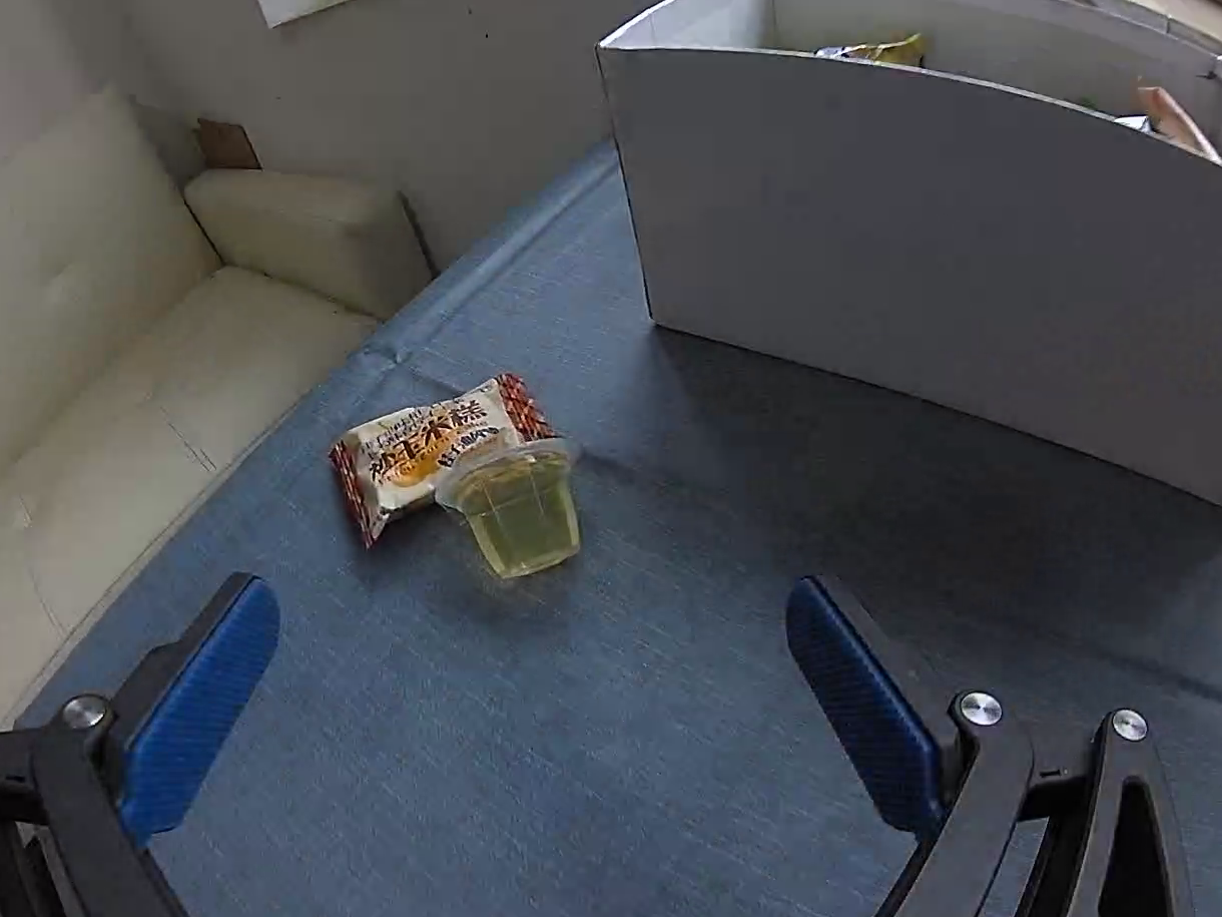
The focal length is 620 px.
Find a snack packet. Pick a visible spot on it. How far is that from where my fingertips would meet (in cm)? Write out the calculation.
Where the fingertips would meet: pixel (530, 573), depth ≈ 12.9 cm
Snack packet: pixel (389, 462), depth ≈ 21.6 cm
Forward = object depth − fingertip depth = 21.6 − 12.9 = 8.7 cm
Right of the fingertips ≈ -5.0 cm
Down from the fingertips ≈ -1.5 cm
Total distance = √(forward² + right² + down²) = √(8.7² + (-5.0)² + (-1.5)²) = 10.1 cm
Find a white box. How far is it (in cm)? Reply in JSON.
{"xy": [957, 236], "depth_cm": 14.1}
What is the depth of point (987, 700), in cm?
6.1
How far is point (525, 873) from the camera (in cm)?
12.7
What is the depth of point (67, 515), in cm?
70.9
